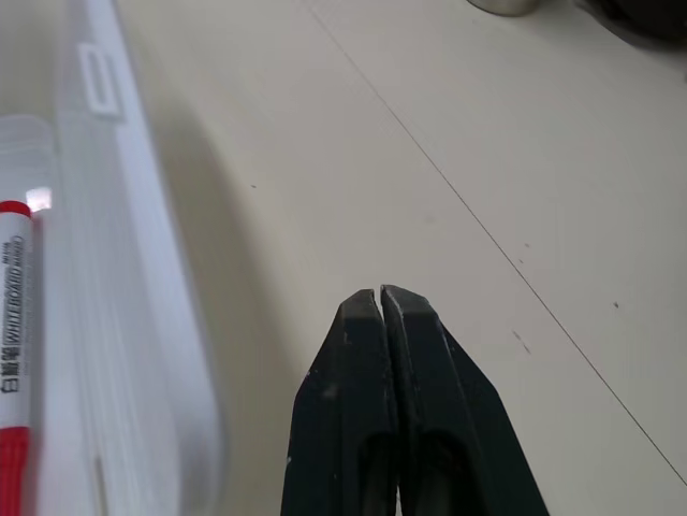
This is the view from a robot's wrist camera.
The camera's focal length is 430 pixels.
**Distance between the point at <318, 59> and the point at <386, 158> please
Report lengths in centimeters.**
9.2 centimeters

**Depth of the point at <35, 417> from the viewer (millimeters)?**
153 millimeters

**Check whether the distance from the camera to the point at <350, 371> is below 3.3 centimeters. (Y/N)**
N

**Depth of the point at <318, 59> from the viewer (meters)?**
0.286 meters

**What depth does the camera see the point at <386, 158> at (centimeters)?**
25.5 centimeters

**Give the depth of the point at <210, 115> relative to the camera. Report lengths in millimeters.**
239 millimeters

